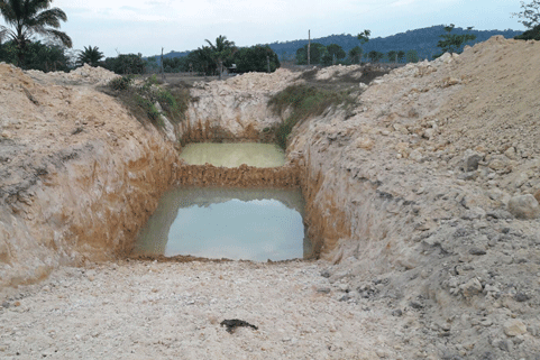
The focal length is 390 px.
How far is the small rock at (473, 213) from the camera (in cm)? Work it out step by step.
Edge pixels: (461, 216), (485, 211)
Actual size ≈ 35.4 cm
Size in pixels = √((485 − 461)² + (216 − 211)²) = 25 px
Depth = focal length × actual size ÷ size in pixels = 390 × 35.4 ÷ 25 = 552.2 cm
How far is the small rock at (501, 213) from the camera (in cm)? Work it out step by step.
Edge pixels: (486, 214), (512, 215)
Actual size ≈ 35.3 cm
Size in pixels = √((512 − 486)² + (215 − 214)²) = 26 px
Depth = focal length × actual size ÷ size in pixels = 390 × 35.3 ÷ 26 = 529.5 cm
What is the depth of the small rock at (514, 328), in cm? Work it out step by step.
Edge pixels: (502, 327), (526, 327)
Actual size ≈ 21.5 cm
Size in pixels = 526 − 502 = 24 px
Depth = focal length × actual size ÷ size in pixels = 390 × 21.5 ÷ 24 = 349.4 cm
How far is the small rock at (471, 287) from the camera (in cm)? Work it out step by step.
Edge pixels: (461, 293), (481, 283)
Actual size ≈ 24.0 cm
Size in pixels = √((481 − 461)² + (293 − 283)²) = 22 px
Depth = focal length × actual size ÷ size in pixels = 390 × 24.0 ÷ 22 = 425.5 cm
